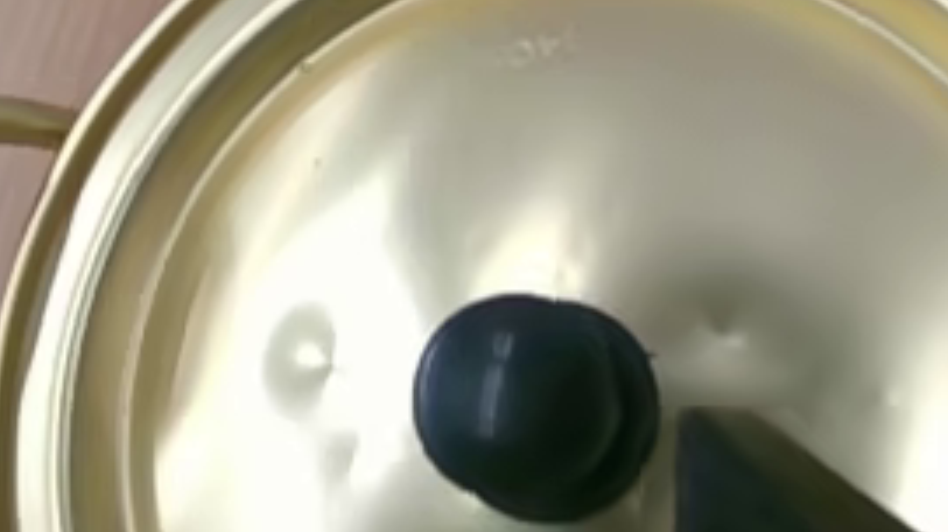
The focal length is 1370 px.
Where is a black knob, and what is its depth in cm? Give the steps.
Location: (533, 411)
Edges: (536, 295), (536, 523)
Size in the image = 523 - 295 = 228 px
Actual size ≈ 2.7 cm
Distance = focal length * actual size / size in the image = 1370 * 2.7 / 228 = 16.2 cm
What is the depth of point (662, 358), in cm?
17.4
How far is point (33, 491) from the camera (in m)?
0.190
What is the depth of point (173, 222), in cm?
20.3
